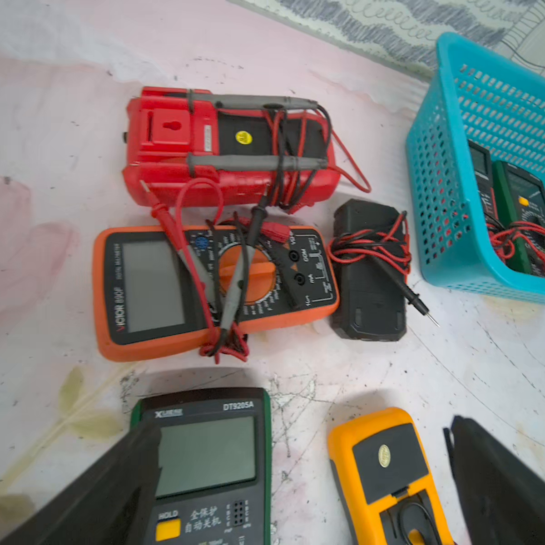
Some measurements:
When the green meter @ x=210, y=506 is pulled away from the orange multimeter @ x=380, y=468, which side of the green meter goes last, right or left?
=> right
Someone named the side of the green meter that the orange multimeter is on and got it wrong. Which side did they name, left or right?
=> left
